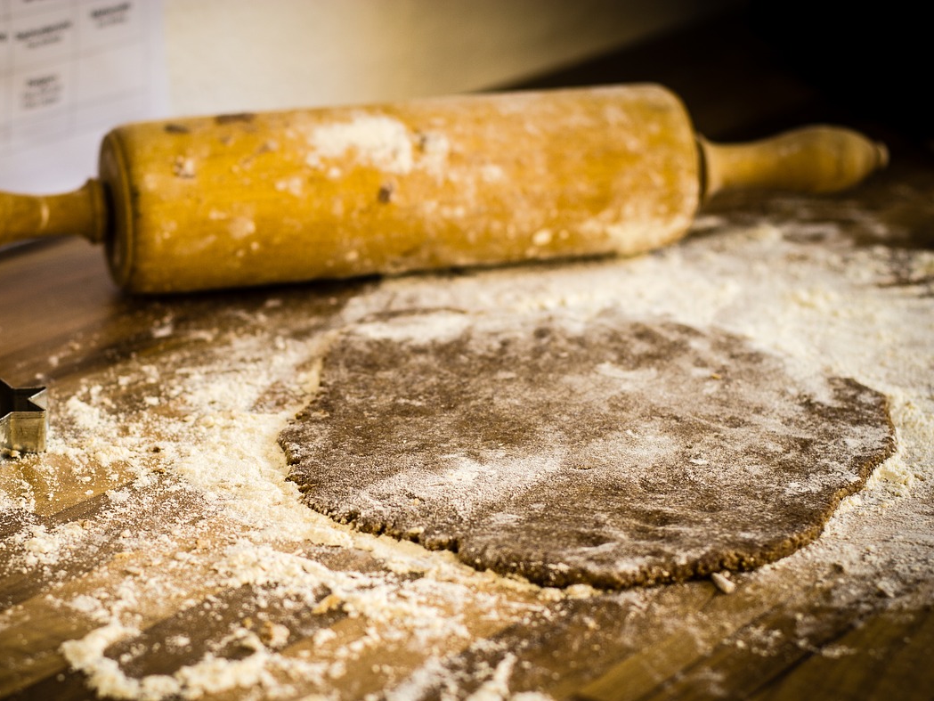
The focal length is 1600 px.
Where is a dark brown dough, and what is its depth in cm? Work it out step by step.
Location: (580, 444)
Edges: (285, 430), (877, 462)
Apparent size = √((877 - 285)² + (462 - 430)²) = 593 px
True size ≈ 20.3 cm
Distance = focal length × true size / apparent size = 1600 × 20.3 / 593 = 54.8 cm
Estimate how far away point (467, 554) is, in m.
0.490
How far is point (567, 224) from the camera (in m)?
0.685
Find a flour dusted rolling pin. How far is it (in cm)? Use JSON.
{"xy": [381, 187], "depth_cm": 65.9}
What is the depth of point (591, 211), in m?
0.686
